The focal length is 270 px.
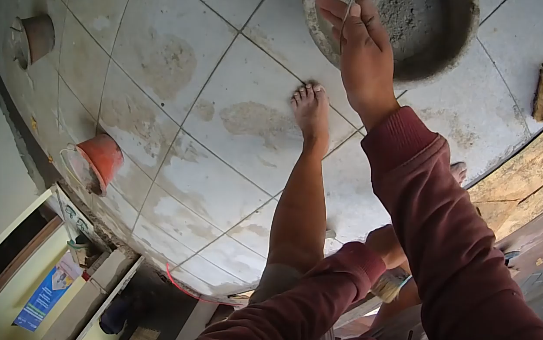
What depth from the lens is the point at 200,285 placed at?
5.983 feet

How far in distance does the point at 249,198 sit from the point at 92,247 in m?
1.965

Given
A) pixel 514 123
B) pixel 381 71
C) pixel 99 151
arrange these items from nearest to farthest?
pixel 381 71 → pixel 514 123 → pixel 99 151

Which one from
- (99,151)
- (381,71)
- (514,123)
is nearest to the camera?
(381,71)

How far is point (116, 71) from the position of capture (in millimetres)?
808

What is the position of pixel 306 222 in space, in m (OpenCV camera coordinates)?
(0.063, 0.098, 0.487)

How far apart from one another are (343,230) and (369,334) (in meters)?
0.548

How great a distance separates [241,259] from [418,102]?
1.083 m

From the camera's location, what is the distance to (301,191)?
1.785 ft

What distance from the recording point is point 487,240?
18.5cm

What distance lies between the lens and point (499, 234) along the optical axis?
78.2 cm

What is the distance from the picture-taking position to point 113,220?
158.6 centimetres

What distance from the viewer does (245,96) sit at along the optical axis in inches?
27.74

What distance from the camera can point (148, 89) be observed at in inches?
31.55

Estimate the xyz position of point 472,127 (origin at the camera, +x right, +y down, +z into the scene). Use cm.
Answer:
(53.5, -9.7, 55.9)

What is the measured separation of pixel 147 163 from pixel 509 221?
1502mm

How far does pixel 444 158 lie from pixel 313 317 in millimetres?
245

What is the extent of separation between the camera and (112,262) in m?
1.652

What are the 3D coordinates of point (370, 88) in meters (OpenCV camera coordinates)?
(0.089, -0.071, 0.219)

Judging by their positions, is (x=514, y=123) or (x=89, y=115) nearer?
(x=514, y=123)

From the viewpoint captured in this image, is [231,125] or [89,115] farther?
[89,115]

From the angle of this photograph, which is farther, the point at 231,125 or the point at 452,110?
the point at 231,125

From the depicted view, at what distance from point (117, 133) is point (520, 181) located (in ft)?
5.150
